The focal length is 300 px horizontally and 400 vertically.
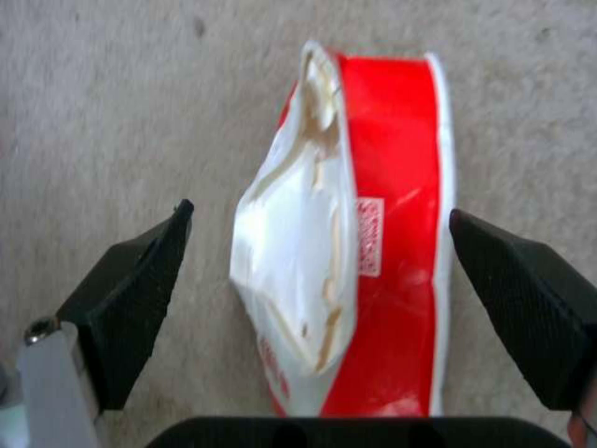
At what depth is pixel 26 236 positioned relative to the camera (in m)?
0.183

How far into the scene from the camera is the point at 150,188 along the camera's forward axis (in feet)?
0.602

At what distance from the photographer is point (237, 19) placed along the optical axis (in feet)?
0.606

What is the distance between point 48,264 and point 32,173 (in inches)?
1.84

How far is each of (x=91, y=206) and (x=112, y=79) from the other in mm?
63

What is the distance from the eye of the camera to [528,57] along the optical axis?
0.527ft

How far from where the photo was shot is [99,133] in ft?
0.619

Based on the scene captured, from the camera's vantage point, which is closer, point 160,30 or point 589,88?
point 589,88

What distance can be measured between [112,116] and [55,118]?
0.040 metres

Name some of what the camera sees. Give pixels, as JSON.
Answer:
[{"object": "red-and-white wrapper", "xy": [354, 236]}]

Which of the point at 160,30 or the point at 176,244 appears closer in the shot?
the point at 176,244

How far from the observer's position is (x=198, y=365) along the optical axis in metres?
0.165

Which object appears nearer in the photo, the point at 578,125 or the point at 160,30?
the point at 578,125

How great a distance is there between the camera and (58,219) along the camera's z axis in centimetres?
18.4

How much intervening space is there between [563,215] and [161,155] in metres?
0.223

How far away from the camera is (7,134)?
7.65 inches

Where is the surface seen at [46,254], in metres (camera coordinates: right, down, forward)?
(-0.153, 0.013, 0.181)

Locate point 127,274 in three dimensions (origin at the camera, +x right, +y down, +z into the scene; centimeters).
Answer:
(-4.6, 1.0, 8.1)
